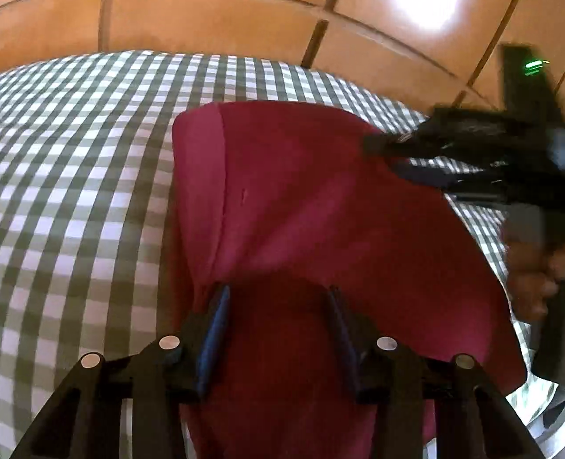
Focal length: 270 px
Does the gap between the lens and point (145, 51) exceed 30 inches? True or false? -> false
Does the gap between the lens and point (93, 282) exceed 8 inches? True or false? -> false
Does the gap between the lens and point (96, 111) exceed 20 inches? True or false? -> false
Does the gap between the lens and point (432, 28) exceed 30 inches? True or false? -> false
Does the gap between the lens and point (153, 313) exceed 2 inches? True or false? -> true
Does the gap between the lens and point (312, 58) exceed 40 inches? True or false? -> false
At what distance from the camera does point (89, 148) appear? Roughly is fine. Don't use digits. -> eight inches
